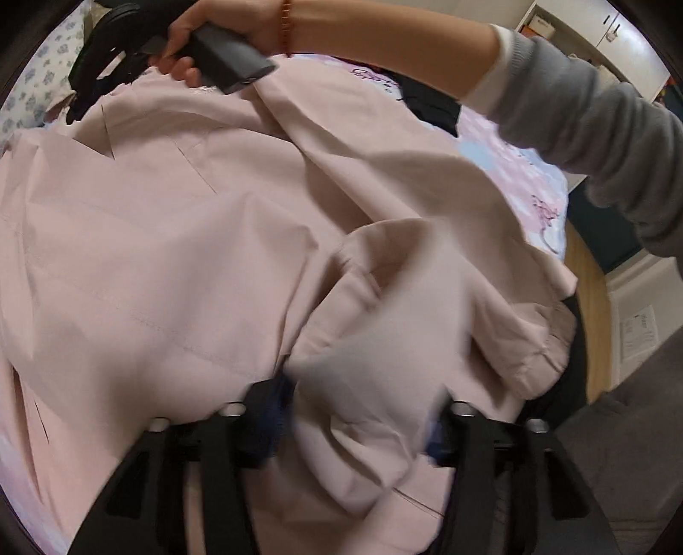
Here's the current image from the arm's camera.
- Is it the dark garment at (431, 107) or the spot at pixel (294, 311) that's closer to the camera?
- The spot at pixel (294, 311), it seems.
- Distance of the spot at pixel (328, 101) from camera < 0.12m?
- No.
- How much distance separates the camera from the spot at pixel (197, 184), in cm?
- I'd estimate 14.2cm.
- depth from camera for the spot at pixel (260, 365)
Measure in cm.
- About 11.2cm from the camera.
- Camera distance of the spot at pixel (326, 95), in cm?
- 22.7cm, roughly.
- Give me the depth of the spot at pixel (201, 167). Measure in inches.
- 5.9in from the camera.
